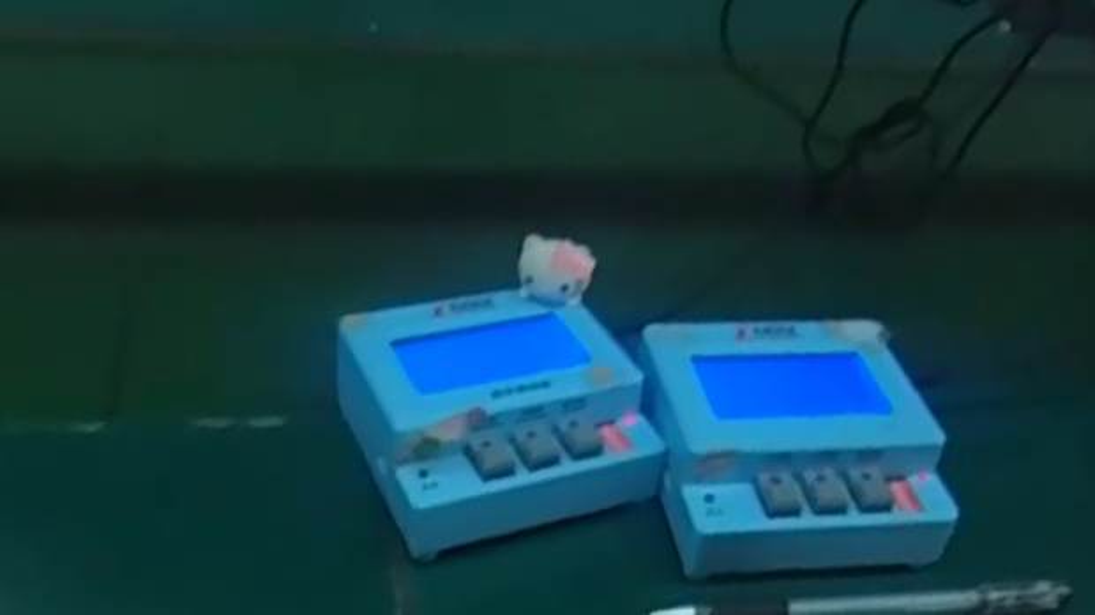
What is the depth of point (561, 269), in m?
0.465
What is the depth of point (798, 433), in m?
0.423
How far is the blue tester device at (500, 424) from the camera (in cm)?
44.6
